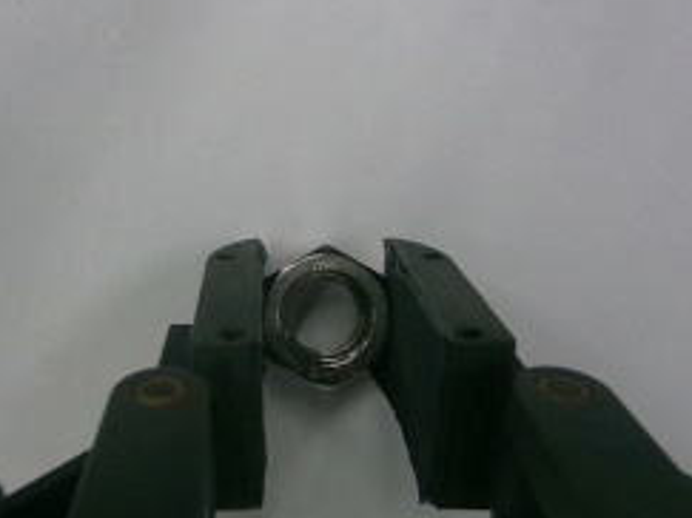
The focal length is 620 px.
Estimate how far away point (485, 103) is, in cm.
11.7
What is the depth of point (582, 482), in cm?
5.4
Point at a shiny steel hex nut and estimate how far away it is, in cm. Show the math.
Pixel: (320, 268)
Edge pixels: (326, 251), (326, 385)
Size in pixels = 385 − 251 = 134 px
Actual size ≈ 2.0 cm
Distance from the camera = focal length × actual size ÷ size in pixels = 620 × 2.0 ÷ 134 = 9.3 cm
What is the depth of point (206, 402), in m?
0.068
